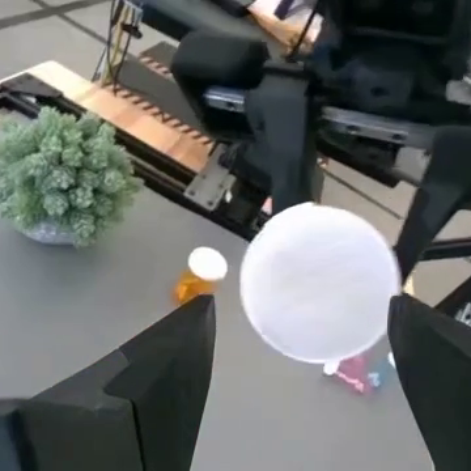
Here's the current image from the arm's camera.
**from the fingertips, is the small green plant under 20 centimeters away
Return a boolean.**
False

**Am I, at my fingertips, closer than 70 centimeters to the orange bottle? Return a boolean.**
True

